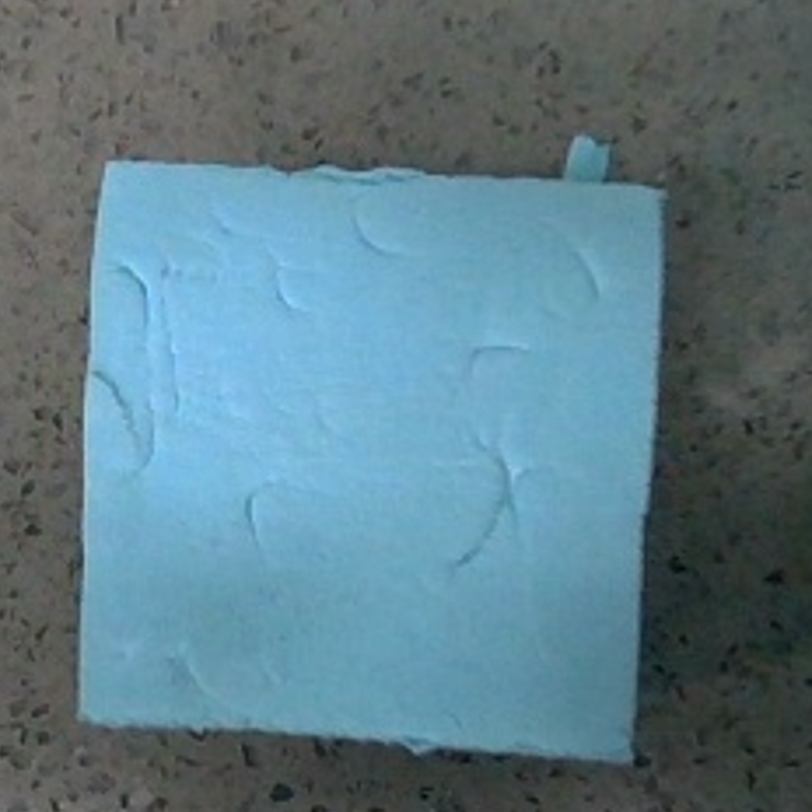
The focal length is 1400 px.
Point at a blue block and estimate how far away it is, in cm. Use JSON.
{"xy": [372, 404], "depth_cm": 14.3}
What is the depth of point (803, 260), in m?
0.195
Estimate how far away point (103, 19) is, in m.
0.206
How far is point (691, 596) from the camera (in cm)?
19.4
